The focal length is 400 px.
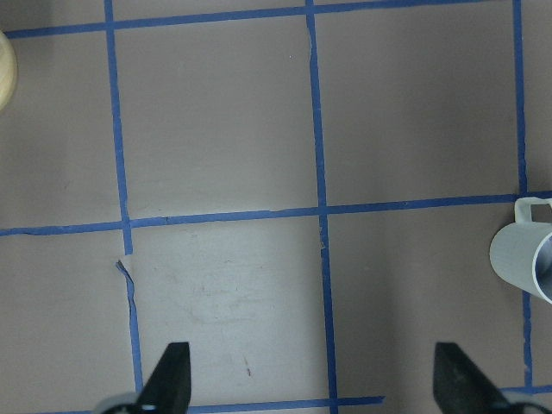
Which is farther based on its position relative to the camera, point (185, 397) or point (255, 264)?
point (255, 264)

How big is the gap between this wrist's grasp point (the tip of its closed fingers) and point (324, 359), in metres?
0.359

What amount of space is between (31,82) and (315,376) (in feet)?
1.633

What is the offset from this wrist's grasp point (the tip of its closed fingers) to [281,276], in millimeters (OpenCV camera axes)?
(-8, 25, 328)

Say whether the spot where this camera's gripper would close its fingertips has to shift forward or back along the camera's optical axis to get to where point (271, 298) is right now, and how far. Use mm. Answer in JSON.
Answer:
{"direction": "forward", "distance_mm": 329}

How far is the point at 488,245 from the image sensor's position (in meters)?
0.482

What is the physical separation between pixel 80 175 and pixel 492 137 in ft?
1.632

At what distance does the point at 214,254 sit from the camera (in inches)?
19.22

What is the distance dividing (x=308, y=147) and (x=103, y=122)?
0.249 meters

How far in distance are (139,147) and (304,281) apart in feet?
0.846

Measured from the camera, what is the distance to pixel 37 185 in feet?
1.600

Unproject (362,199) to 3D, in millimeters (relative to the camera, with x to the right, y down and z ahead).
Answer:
(102, -11, 482)

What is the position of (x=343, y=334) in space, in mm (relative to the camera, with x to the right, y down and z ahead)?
(80, 154, 490)

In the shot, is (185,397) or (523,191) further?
(523,191)

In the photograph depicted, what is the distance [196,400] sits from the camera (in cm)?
49.8

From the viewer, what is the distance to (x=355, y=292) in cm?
48.7

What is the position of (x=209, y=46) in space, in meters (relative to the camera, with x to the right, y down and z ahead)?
(-0.082, -0.193, 0.475)

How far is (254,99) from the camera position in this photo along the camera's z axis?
1.568ft

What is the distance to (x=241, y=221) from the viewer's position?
0.486 metres

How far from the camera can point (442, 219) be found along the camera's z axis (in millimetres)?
481

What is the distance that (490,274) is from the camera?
0.484 m

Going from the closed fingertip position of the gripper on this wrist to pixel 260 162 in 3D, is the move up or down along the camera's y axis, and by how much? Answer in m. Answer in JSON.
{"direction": "up", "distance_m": 0.113}

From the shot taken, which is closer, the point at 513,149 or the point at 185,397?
the point at 185,397

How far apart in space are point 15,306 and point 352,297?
417 millimetres

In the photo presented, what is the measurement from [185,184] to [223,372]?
0.237m
